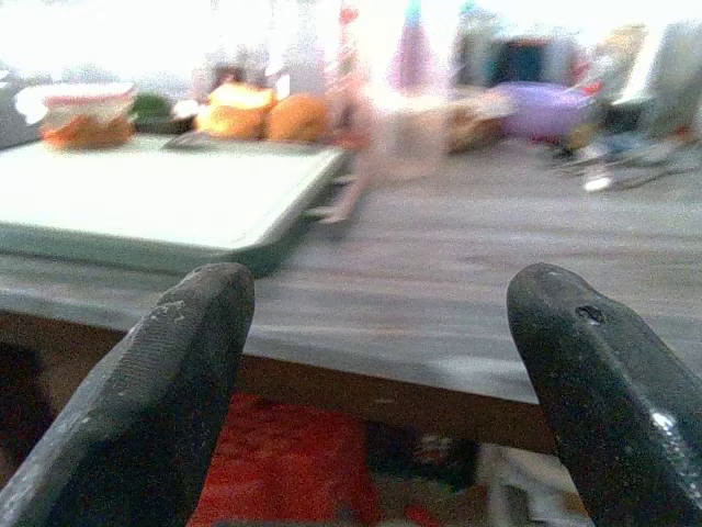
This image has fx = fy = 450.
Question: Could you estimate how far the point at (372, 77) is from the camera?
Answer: about 17.8 inches

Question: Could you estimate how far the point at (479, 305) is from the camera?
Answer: about 10.2 inches

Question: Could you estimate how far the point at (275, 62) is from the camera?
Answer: about 27.9 inches

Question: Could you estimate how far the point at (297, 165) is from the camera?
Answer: about 17.4 inches

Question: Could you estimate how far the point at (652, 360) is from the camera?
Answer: about 2.5 inches

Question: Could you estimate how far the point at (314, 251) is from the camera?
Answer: about 12.5 inches

